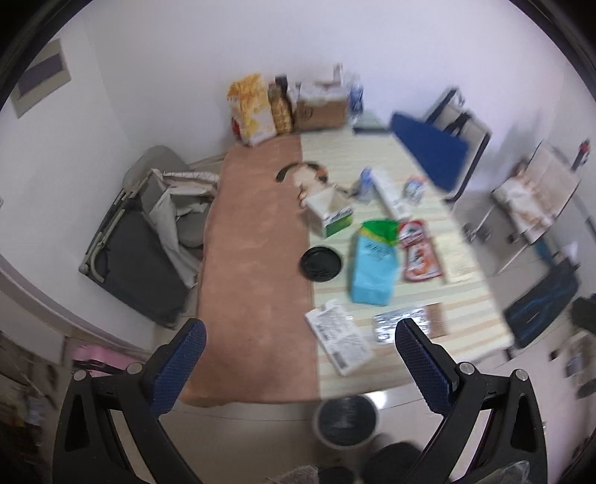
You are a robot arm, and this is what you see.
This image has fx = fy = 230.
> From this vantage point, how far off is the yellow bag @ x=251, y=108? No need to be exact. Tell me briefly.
Roughly 77 cm from the viewpoint.
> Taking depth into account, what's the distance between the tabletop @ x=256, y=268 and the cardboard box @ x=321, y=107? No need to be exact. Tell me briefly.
I'd say 67 cm.
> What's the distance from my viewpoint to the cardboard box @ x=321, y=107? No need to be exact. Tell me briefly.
About 75 cm from the camera.
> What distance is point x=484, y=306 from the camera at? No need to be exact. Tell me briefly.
Close to 38 cm.
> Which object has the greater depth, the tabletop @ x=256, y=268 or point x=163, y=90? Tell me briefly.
It would be point x=163, y=90.
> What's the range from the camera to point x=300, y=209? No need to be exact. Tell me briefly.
60 cm, roughly.
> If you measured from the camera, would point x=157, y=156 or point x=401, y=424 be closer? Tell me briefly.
Point x=401, y=424 is in front.
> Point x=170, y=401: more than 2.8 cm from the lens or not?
yep
